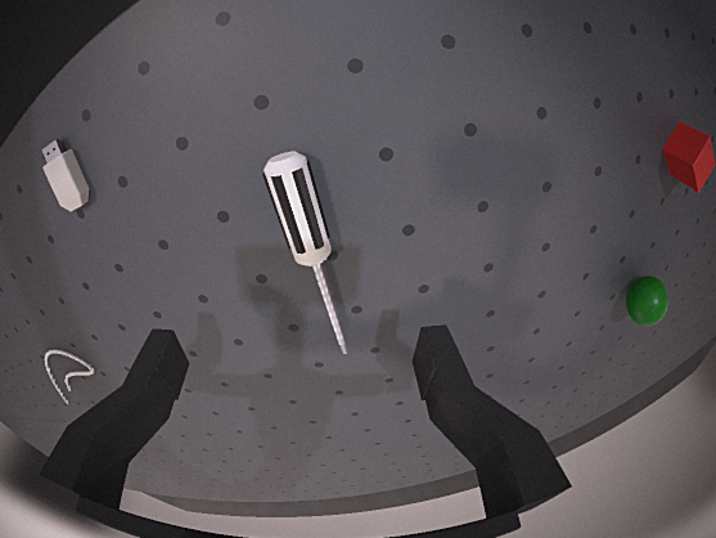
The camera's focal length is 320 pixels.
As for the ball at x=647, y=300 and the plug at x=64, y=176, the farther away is the ball.
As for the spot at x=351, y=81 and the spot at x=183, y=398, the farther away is the spot at x=183, y=398.
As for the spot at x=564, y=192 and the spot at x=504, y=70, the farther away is the spot at x=564, y=192.
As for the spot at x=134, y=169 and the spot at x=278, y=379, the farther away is the spot at x=278, y=379.
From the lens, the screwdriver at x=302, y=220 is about 130 mm away.
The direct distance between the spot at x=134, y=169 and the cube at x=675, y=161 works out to 328 mm.
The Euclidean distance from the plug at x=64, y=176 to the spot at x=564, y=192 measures 273 mm.
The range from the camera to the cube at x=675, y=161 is 128 mm.
